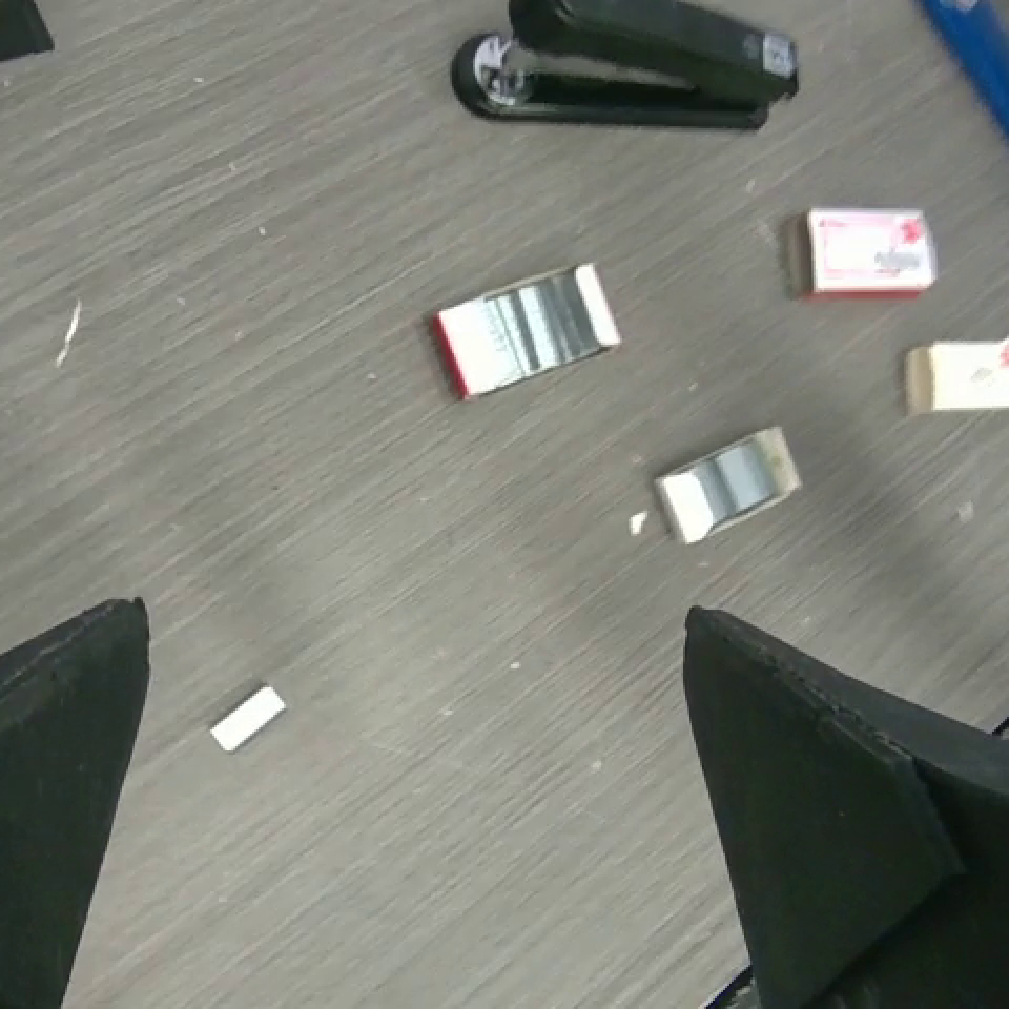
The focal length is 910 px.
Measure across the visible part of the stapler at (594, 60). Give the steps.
True span ≈ 14.8 cm
Endpoints: (457, 55), (797, 68)
Span in the image = √((797 - 457)² + (68 - 55)²) = 340 px
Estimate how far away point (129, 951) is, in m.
0.323
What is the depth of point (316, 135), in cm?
36.3
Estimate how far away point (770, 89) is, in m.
0.393
